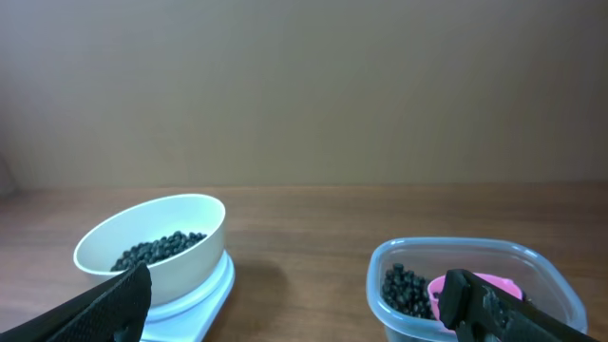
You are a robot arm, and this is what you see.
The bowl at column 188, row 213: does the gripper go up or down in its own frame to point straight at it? down
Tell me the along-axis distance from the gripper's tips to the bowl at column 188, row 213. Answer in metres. 0.301
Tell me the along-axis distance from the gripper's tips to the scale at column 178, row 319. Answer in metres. 0.160
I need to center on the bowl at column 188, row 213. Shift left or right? left
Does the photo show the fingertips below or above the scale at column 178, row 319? above
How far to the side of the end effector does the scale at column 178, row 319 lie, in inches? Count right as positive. -5.3
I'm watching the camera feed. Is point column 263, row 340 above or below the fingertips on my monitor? below
